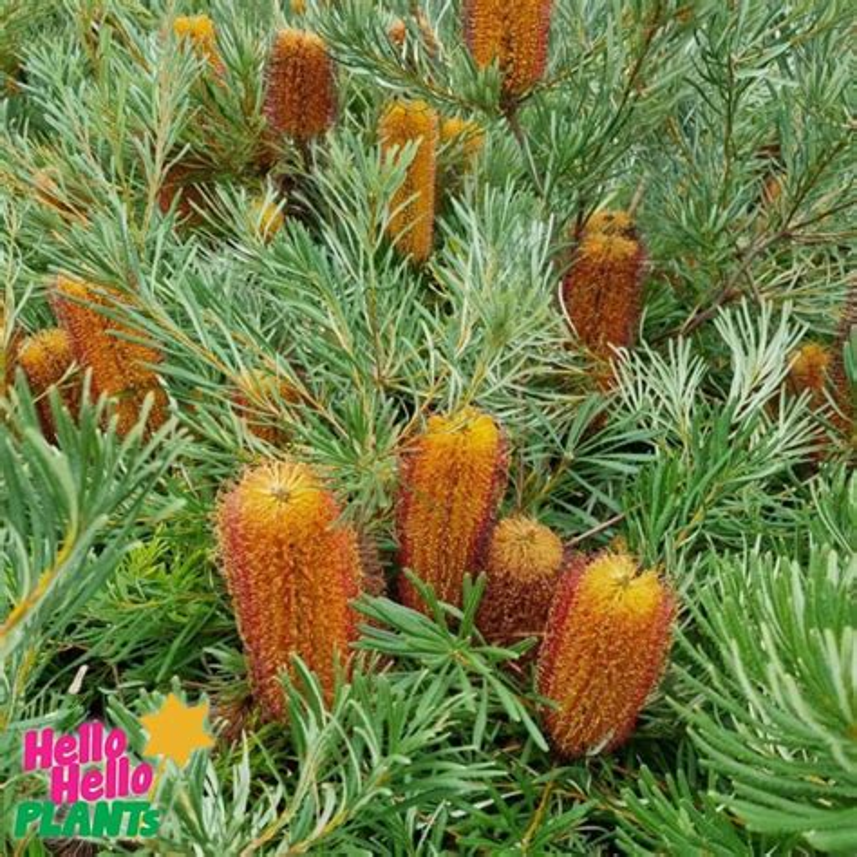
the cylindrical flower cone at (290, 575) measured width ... 75 mm
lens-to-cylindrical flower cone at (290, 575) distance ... 919 mm
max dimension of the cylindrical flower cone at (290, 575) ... 140 mm
